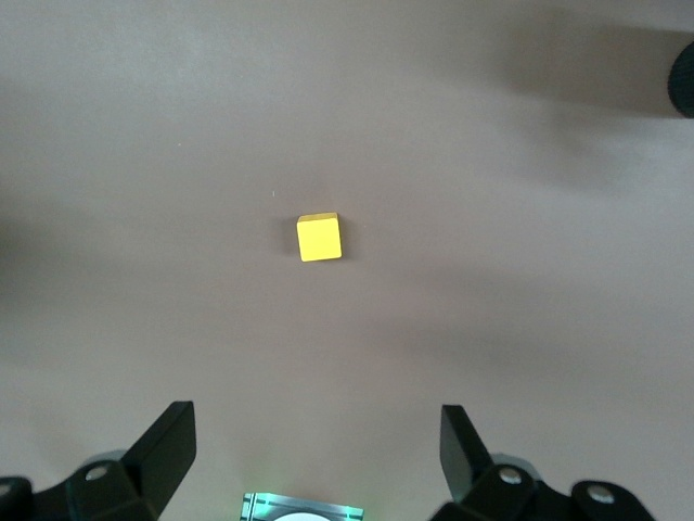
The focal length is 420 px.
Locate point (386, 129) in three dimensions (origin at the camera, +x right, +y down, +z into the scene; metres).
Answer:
(0.046, -0.165, 0.523)

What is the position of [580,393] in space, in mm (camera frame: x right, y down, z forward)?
(346, 196, 623)

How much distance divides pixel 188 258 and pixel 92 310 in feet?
0.53

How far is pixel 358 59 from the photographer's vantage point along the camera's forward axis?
1.643 ft

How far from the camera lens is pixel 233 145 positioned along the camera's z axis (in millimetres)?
527

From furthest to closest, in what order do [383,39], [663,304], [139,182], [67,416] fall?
[67,416], [663,304], [139,182], [383,39]

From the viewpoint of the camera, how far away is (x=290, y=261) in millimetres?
569

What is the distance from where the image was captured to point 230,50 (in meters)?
0.50

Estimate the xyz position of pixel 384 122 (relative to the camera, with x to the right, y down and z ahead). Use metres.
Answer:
(0.043, -0.174, 0.520)

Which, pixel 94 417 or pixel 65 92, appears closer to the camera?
pixel 65 92

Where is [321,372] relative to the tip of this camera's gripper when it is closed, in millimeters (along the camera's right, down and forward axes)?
(-30, 102, 450)

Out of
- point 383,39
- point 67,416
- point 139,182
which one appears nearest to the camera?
point 383,39

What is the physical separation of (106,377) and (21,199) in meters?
0.27

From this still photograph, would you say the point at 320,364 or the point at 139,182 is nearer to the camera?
the point at 139,182

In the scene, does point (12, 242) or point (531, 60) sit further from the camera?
point (12, 242)

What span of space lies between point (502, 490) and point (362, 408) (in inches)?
21.90

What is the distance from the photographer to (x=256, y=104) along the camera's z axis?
0.51 meters

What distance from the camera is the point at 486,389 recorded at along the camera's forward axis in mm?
621

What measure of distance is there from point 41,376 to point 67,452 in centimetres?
13.4

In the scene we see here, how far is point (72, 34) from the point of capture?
49.2 centimetres

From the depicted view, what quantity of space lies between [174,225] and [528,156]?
1.537 ft

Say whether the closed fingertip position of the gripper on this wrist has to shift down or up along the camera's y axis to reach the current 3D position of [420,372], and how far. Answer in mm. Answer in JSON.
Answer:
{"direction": "down", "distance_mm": 102}

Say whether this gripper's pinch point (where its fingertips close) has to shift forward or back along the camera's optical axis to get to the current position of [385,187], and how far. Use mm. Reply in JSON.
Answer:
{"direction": "forward", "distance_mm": 378}

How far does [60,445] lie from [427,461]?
57.4cm

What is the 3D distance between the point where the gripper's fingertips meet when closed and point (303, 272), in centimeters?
41.5

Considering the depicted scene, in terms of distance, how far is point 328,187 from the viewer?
54.2cm

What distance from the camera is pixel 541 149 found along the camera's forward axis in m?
0.53
